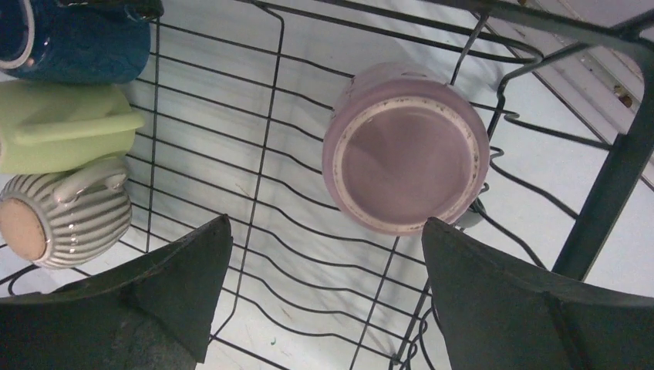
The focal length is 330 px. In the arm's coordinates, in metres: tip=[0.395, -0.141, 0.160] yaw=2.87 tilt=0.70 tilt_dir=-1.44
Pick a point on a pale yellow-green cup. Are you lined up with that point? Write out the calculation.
Pale yellow-green cup: at (69, 123)
Going straight down, the gripper lands at: (343, 204)
Gap right in the image: about -0.221 m
Gap up in the image: about 0.035 m
Image right, in the arm's axes = (cos(yaw), sin(yaw)) = (cos(2.87), sin(2.87)) = (-0.963, 0.268)
Image up, in the arm's axes = (-sin(yaw), cos(yaw)) = (-0.268, -0.963)
Move = gap right * image right + gap up * image up = -0.221 * (-0.963, 0.268) + 0.035 * (-0.268, -0.963) = (0.203, -0.093) m
New position = tip + move = (0.395, -0.141) + (0.203, -0.093) = (0.598, -0.234) m
Distance to move = sqrt(0.203^2 + (-0.093)^2) = 0.223 m
Lined up (within 0.02 m)? 0.223 >= 0.02, so no
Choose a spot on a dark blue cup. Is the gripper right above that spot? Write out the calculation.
Dark blue cup: at (73, 42)
Going straight down, the gripper lands at: (343, 204)
Gap right in the image: about -0.206 m
Gap up in the image: about 0.092 m
Image right, in the arm's axes = (cos(yaw), sin(yaw)) = (cos(2.87), sin(2.87)) = (-0.963, 0.268)
Image up, in the arm's axes = (-sin(yaw), cos(yaw)) = (-0.268, -0.963)
Move = gap right * image right + gap up * image up = -0.206 * (-0.963, 0.268) + 0.092 * (-0.268, -0.963) = (0.174, -0.144) m
New position = tip + move = (0.395, -0.141) + (0.174, -0.144) = (0.569, -0.285) m
Distance to move = sqrt(0.174^2 + (-0.144)^2) = 0.226 m
Lined up (within 0.02 m)? 0.226 >= 0.02, so no
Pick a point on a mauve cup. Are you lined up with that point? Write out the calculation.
Mauve cup: at (407, 150)
Going straight down, the gripper lands at: (343, 204)
Gap right in the image: about 0.031 m
Gap up in the image: about 0.029 m
Image right, in the arm's axes = (cos(yaw), sin(yaw)) = (cos(2.87), sin(2.87)) = (-0.963, 0.268)
Image up, in the arm's axes = (-sin(yaw), cos(yaw)) = (-0.268, -0.963)
Move = gap right * image right + gap up * image up = 0.031 * (-0.963, 0.268) + 0.029 * (-0.268, -0.963) = (-0.038, -0.020) m
New position = tip + move = (0.395, -0.141) + (-0.038, -0.020) = (0.357, -0.161) m
Distance to move = sqrt((-0.038)^2 + (-0.020)^2) = 0.043 m
Lined up (within 0.02 m)? 0.043 >= 0.02, so no
